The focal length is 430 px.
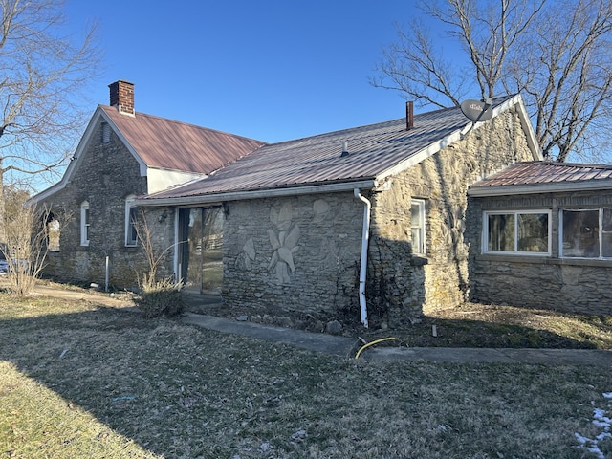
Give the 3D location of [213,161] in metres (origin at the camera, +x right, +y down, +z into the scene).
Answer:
(-3.34, -2.48, 15.67)

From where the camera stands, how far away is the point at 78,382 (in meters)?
5.12

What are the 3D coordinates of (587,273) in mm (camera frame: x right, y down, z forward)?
(5953, 940, 9148)

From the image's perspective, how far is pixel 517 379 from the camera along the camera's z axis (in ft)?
17.1

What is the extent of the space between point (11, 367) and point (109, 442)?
2933 millimetres

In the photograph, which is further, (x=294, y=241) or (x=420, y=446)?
(x=294, y=241)

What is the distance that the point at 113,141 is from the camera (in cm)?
1472

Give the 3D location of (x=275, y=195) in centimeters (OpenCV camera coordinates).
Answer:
(-62, -70, 893)

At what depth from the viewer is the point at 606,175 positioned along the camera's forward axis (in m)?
8.67

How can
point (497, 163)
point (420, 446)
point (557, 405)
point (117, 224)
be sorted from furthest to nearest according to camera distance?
point (117, 224)
point (497, 163)
point (557, 405)
point (420, 446)

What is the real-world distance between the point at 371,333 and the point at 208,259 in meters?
6.06

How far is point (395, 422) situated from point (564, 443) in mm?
1407

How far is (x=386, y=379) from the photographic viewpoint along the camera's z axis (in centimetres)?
524

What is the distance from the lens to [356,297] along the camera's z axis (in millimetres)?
8000

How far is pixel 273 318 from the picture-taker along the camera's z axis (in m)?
8.52

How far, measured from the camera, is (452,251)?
10.0m

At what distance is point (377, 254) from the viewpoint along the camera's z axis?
7.83 meters

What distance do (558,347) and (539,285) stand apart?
10.9 ft

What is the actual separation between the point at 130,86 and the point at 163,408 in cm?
1453

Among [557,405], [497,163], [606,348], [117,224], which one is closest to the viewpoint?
[557,405]

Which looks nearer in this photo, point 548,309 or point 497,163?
point 548,309

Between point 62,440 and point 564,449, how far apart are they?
4.22 m

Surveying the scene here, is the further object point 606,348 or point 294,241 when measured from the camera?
point 294,241
